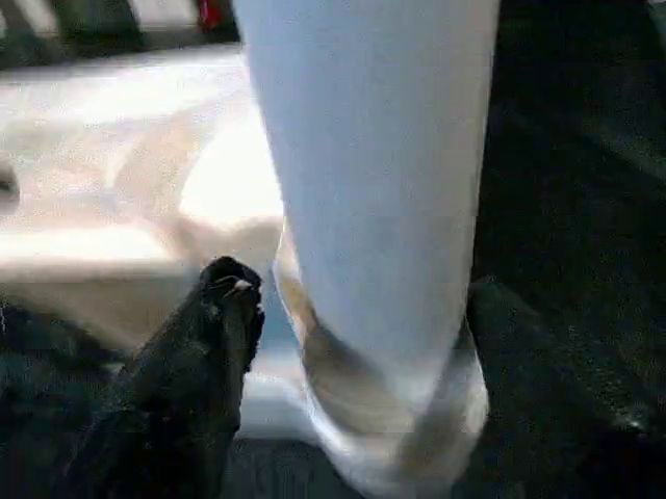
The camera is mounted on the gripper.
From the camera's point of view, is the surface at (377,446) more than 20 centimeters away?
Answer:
Nope
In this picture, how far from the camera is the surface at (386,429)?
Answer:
9.7 centimeters
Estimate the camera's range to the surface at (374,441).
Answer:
9.7 centimeters
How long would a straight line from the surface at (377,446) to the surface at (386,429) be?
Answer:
0.5 centimeters
